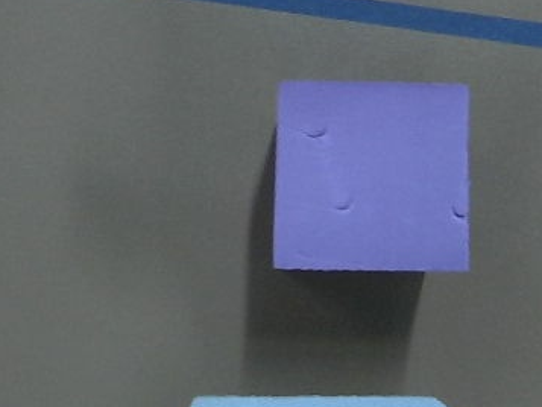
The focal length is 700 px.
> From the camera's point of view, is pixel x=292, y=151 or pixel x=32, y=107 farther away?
pixel x=32, y=107
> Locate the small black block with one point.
not in frame
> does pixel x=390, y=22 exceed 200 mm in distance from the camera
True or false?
true
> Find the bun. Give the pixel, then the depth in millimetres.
bun not found
